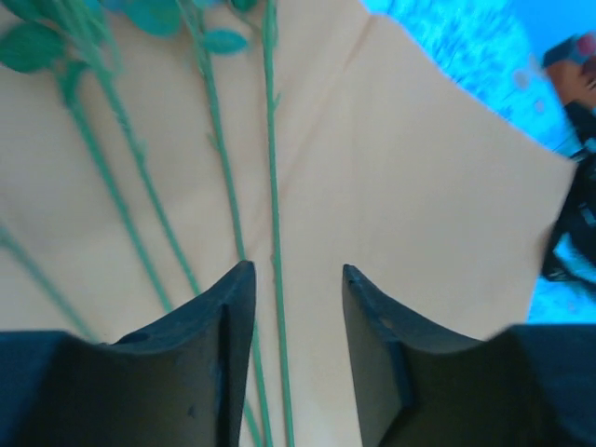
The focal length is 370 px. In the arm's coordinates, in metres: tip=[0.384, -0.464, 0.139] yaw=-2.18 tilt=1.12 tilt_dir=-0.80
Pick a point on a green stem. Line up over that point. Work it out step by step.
Green stem: pixel (17, 250)
Spot straight below the gripper: (235, 284)
Gap right in the image ≈ -0.137 m
Gap up in the image ≈ 0.018 m
Image right, in the arm's axes = (cos(yaw), sin(yaw)) = (cos(-2.18), sin(-2.18)) = (-0.572, -0.820)
Image up, in the arm's axes = (-sin(yaw), cos(yaw)) = (0.820, -0.572)
Move = gap right * image right + gap up * image up = -0.137 * (-0.572, -0.820) + 0.018 * (0.820, -0.572) = (0.093, 0.102) m
Target = tip + move = (0.384, -0.464) + (0.093, 0.102) = (0.477, -0.362) m
Distance to move = sqrt(0.093^2 + 0.102^2) = 0.138 m
Lined up before the move (within 0.02 m)? 0.138 >= 0.02, so no
